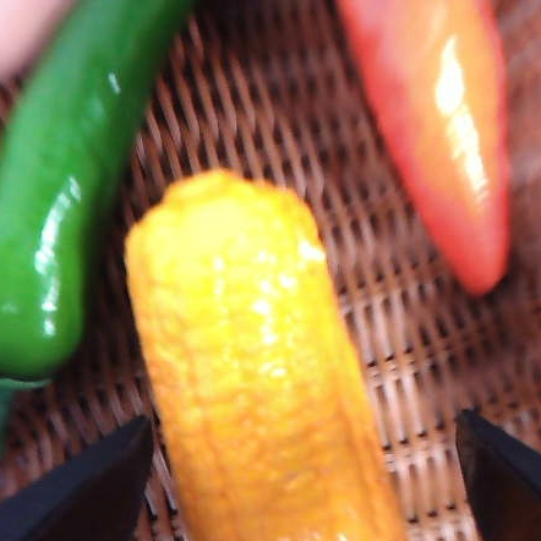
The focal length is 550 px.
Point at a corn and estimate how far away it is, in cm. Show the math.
Location: (267, 404)
Endpoints: (161, 423), (360, 365)
Apparent size = sqrt((360 - 161)^2 + (423 - 365)^2) = 207 px
Real size: about 4.5 cm
Depth = focal length * real size / apparent size = 550 * 4.5 / 207 = 12.0 cm
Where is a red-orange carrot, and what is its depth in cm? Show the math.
Location: (438, 123)
Endpoints: (389, 153), (506, 120)
Apparent size = sqrt((506 - 389)^2 + (153 - 120)^2) = 122 px
Real size: about 3.0 cm
Depth = focal length * real size / apparent size = 550 * 3.0 / 122 = 13.5 cm
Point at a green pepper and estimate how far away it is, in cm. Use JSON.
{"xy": [53, 220], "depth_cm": 13.0}
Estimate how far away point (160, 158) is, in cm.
16.1
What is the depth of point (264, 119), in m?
0.162
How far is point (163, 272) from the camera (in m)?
0.113
